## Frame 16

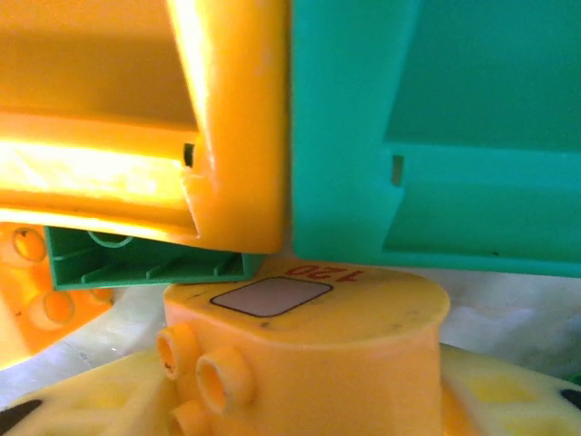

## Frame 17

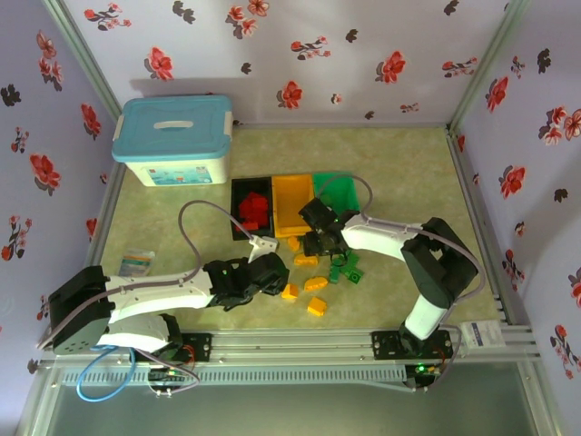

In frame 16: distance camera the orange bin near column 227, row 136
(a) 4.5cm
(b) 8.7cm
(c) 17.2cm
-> (a)
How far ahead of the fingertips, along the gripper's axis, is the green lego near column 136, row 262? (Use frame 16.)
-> 1.0cm
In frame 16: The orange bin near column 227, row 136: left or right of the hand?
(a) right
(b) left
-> (b)
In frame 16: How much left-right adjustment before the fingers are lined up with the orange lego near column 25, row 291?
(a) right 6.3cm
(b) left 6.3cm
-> (b)
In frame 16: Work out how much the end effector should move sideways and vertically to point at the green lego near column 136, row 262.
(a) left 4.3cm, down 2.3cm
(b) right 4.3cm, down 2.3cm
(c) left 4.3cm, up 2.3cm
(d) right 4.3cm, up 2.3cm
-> (c)
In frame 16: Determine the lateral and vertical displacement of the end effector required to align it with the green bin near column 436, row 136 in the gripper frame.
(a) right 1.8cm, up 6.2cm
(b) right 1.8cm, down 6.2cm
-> (a)
